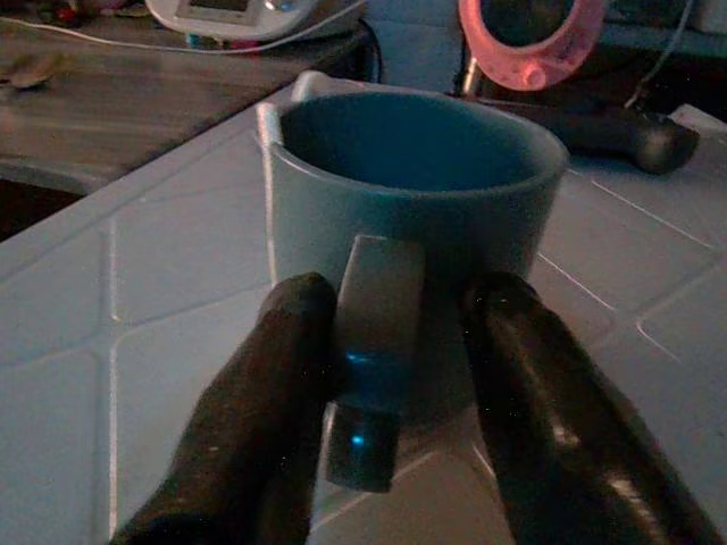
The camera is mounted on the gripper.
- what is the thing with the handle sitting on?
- a white surface with a grid of lines
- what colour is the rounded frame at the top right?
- pink
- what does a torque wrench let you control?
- how tightly a bolt is turned
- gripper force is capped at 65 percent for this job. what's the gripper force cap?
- 65 percent
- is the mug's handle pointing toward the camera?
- yes, it is
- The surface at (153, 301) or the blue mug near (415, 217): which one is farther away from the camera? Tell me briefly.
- The surface at (153, 301) is deeper.
